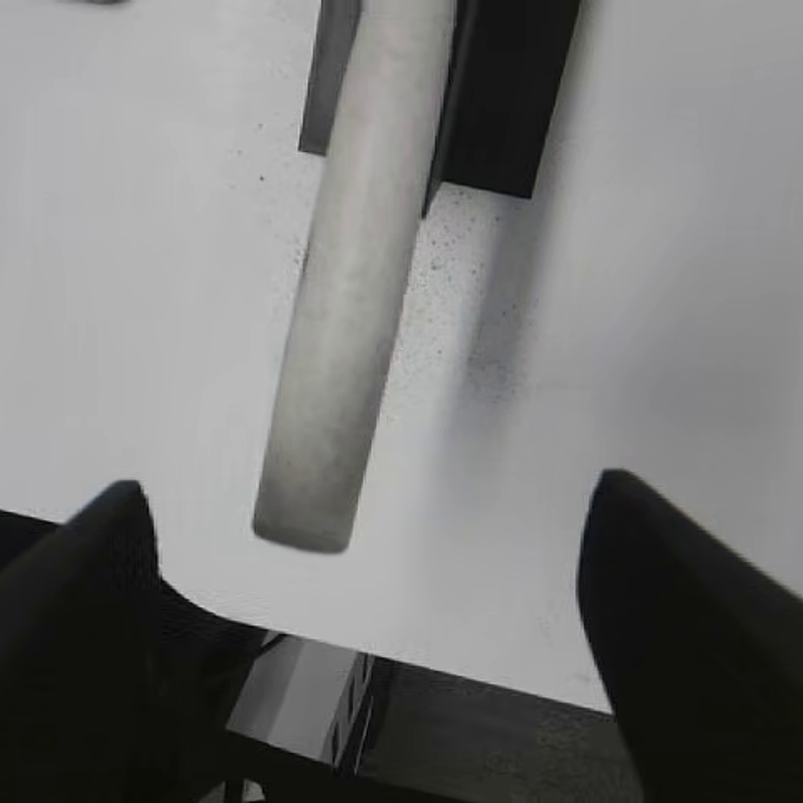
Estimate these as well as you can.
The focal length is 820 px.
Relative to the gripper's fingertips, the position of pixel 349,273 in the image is higher.
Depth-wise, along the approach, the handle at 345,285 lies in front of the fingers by 31 mm.
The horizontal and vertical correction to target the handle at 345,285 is 4 mm to the left and 29 mm up.
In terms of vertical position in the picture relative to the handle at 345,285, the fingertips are further down.
